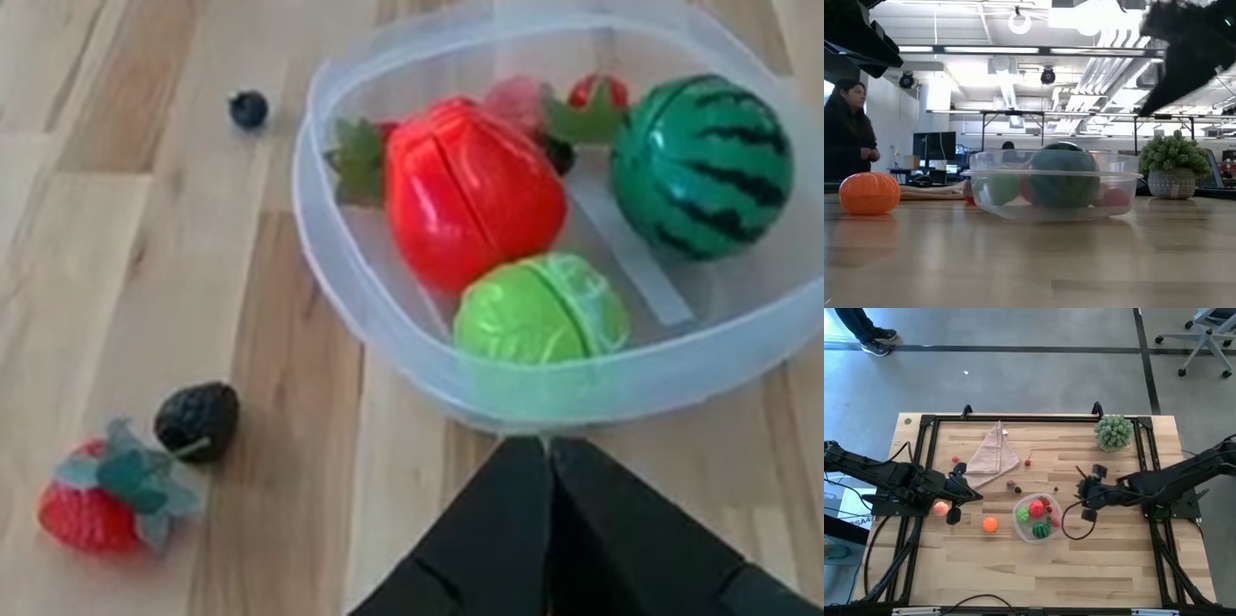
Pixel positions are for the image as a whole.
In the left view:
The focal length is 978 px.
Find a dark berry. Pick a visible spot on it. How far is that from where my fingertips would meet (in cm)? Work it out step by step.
Where the fingertips would meet: at (564, 489), depth: about 11.0 cm
Dark berry: at (196, 415), depth: about 29.4 cm
Forward = object depth - fingertip depth = 29.4 - 11.0 = 18.4 cm
Right of the fingertips: about -9.4 cm
Down from the fingertips: about 1.0 cm
Distance = sqrt(forward^2 + right^2 + down^2) = sqrt(18.4^2 + (-9.4)^2 + 1.0^2) = 20.7 cm
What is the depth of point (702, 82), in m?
0.326
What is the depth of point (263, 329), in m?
0.335
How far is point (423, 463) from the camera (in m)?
0.305
